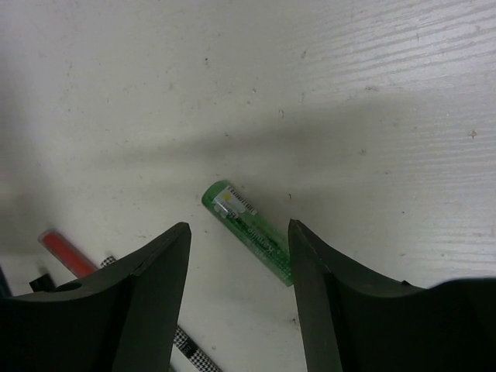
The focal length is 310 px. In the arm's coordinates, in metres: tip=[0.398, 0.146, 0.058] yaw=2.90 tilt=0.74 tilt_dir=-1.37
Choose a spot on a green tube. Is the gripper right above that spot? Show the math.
Green tube: at (221, 199)
Where the gripper would land: (255, 214)
Gap right in the picture ≈ -0.018 m
Gap up in the picture ≈ 0.008 m
Picture right, in the arm's axes = (cos(yaw), sin(yaw)) = (cos(2.90), sin(2.90)) = (-0.971, 0.239)
Picture up, in the arm's axes = (-sin(yaw), cos(yaw)) = (-0.239, -0.971)
Move = gap right × picture right + gap up × picture up = -0.018 × (-0.971, 0.239) + 0.008 × (-0.239, -0.971) = (0.016, -0.012) m
Target = tip + move = (0.398, 0.146) + (0.016, -0.012) = (0.414, 0.134) m
Length of the move = √(0.016² + (-0.012)²) = 0.02000 m
Lined up (within 0.02 m)? 0.02000 ≥ 0.02, so no
